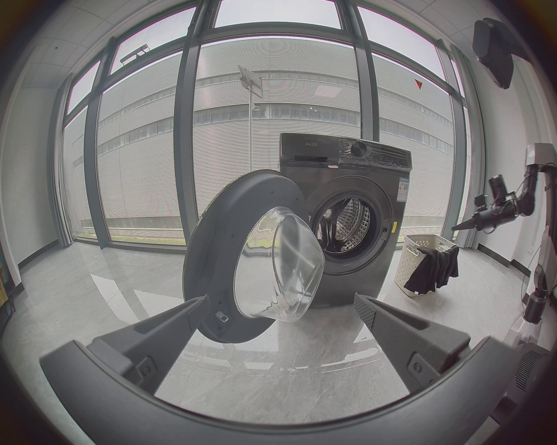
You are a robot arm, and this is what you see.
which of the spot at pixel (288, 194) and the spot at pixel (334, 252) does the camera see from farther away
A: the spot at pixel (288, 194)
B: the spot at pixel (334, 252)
B
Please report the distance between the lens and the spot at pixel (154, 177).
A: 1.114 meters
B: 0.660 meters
A
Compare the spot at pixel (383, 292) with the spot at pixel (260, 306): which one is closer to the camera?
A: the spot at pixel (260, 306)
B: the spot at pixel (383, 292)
A
